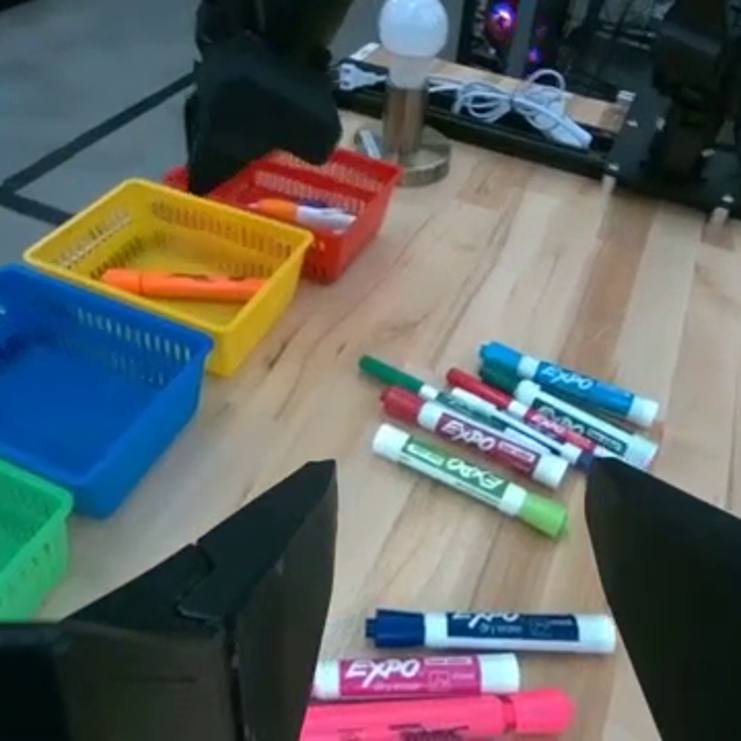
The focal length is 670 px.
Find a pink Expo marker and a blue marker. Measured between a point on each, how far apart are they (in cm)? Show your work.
Pink Expo marker: at (410, 678), depth ≈ 29.8 cm
Blue marker: at (560, 381), depth ≈ 43.9 cm
Gap across the image ≈ 16.5 cm
Depth gap = 43.9 - 29.8 = 14.1 cm
Total distance = √(gap across the image² + depth gap²) = √(16.5² + 14.1²) = 21.7 cm
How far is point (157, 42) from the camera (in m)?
2.824
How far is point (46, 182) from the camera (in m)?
2.047
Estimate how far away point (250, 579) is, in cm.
6.6
